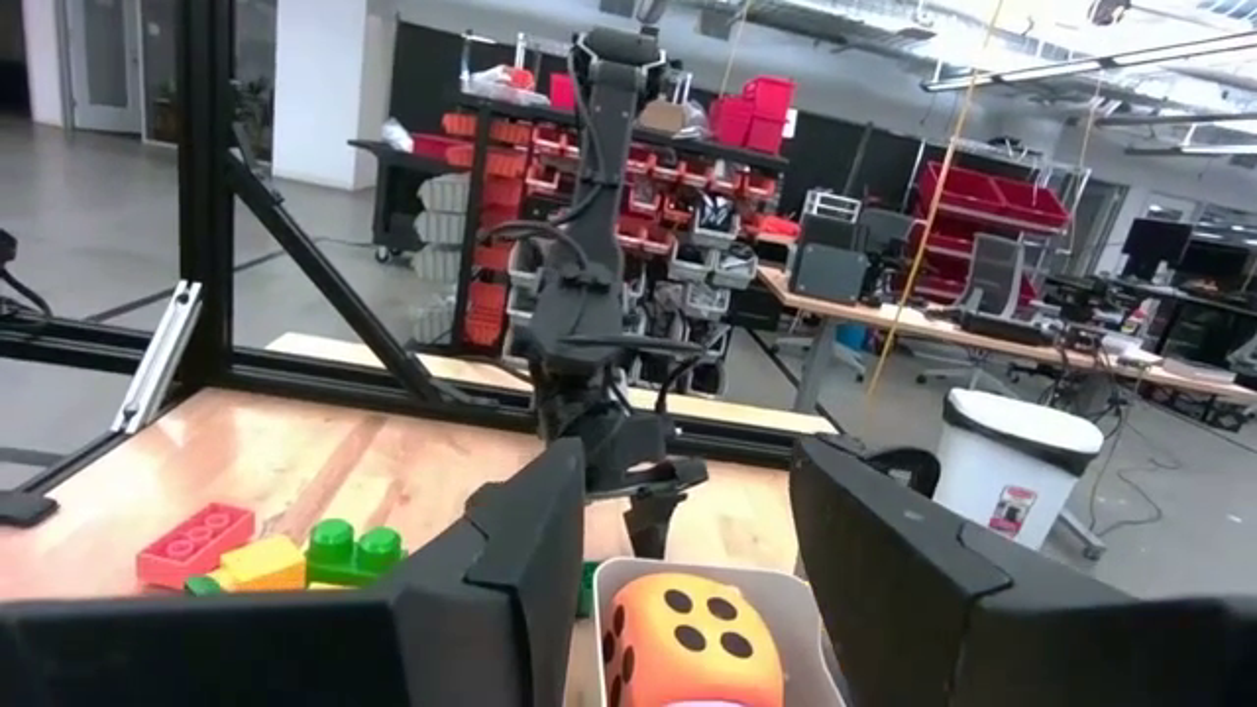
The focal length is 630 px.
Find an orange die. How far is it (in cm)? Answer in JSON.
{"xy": [688, 639], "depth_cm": 31.1}
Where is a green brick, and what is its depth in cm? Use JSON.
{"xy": [346, 562], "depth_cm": 41.5}
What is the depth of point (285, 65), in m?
4.722
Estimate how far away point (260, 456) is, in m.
0.543
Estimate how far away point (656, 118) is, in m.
2.263
